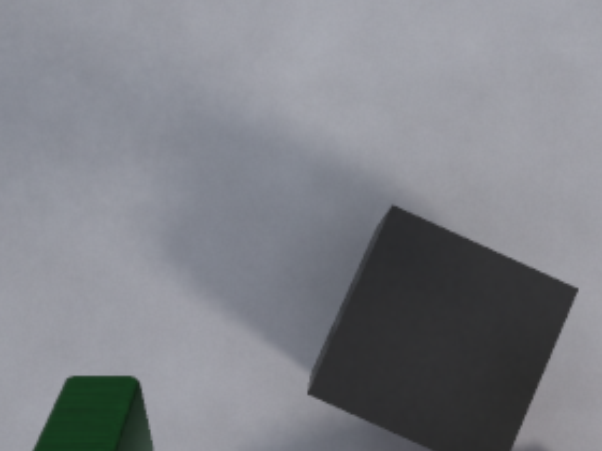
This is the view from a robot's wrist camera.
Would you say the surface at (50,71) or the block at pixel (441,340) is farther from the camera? The surface at (50,71).
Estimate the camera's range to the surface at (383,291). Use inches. About 5.9 in.
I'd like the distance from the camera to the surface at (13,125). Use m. About 0.202 m.
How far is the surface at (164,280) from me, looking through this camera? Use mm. About 196 mm.
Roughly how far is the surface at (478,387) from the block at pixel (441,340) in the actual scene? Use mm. About 13 mm.
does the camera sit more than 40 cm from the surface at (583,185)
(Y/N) N.
